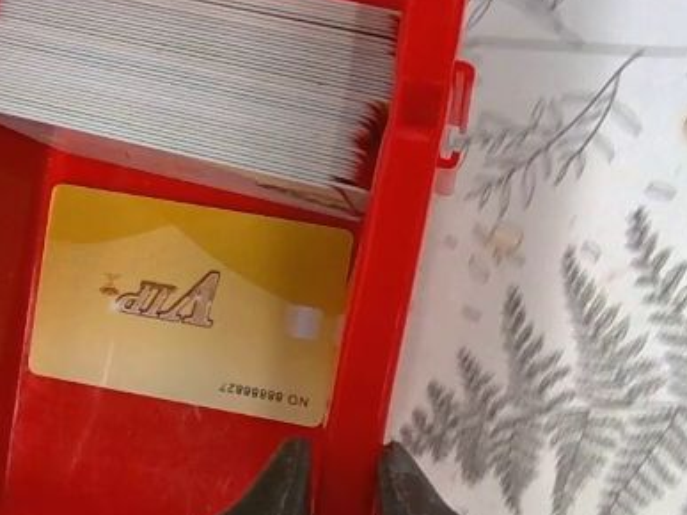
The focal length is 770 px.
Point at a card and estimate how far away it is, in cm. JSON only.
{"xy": [192, 293], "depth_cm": 21.0}
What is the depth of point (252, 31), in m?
0.150
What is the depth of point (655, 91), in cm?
19.5
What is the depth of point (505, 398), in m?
0.209
